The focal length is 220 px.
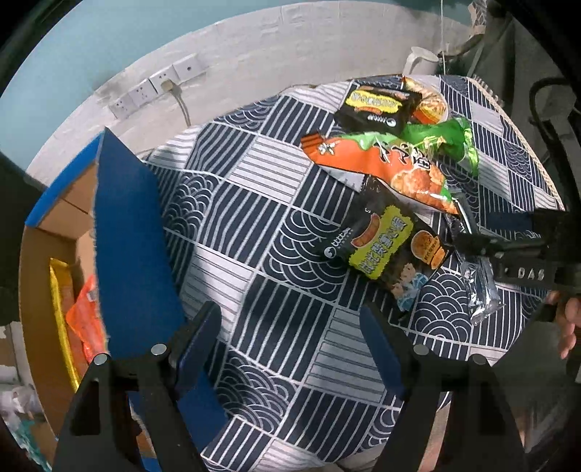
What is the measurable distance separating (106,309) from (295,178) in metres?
0.20

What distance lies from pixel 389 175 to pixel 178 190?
223 millimetres

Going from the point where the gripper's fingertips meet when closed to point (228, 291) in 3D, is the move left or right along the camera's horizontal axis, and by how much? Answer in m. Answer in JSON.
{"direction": "left", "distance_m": 0.053}

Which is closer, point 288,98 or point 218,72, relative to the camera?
point 288,98

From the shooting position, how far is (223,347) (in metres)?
0.18

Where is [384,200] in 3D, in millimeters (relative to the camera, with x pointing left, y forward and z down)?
(-80, 173, -38)

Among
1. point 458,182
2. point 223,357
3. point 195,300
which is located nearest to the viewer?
point 223,357

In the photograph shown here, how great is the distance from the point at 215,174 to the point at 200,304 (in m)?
0.14

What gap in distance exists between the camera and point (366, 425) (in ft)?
0.45

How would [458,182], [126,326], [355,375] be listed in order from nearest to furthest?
[126,326] < [355,375] < [458,182]

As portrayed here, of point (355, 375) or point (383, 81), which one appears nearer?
point (355, 375)

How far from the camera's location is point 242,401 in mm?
165

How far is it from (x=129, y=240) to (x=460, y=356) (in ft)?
1.03

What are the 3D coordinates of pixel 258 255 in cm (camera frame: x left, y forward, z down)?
(2.7, 19.4, 0.8)

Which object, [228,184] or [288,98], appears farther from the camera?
[288,98]

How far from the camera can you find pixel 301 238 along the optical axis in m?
0.20

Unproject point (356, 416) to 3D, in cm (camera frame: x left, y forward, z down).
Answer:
(-5.7, 14.1, 14.5)

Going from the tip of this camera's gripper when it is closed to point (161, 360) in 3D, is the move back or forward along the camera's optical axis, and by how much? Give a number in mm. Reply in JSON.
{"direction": "back", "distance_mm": 67}

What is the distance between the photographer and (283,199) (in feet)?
0.70

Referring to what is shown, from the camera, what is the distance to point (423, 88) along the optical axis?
0.651 ft

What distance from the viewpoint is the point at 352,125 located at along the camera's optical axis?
0.701ft

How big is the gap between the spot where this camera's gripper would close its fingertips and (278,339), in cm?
5.9

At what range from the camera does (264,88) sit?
65.7 cm

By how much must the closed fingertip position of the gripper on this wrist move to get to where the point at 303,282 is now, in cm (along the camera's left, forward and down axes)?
(-1.2, 5.7, -0.3)

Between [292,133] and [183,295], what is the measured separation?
0.21 metres

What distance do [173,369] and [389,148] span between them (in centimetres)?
21.3

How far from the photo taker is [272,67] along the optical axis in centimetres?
58.3
